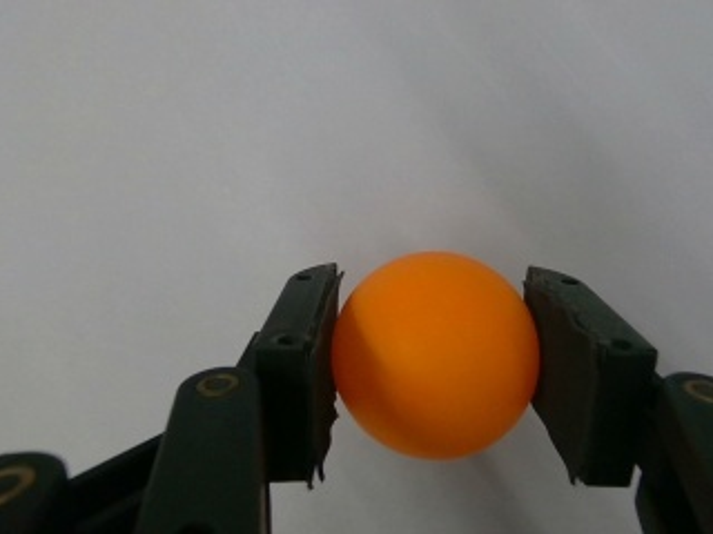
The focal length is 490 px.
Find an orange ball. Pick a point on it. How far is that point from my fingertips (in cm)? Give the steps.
Where the fingertips would meet: pixel (420, 295), depth ≈ 11.2 cm
Orange ball: pixel (433, 350), depth ≈ 7.8 cm
Ahead = object depth − fingertip depth = 7.8 − 11.2 = -3.4 cm
Right of the fingertips ≈ -0.1 cm
Down from the fingertips ≈ 0.7 cm
Distance = √(ahead² + right² + down²) = √((-3.4)² + (-0.1)² + 0.7²) = 3.5 cm
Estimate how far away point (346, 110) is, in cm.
16.1
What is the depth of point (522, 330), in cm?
8.6
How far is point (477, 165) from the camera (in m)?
0.154
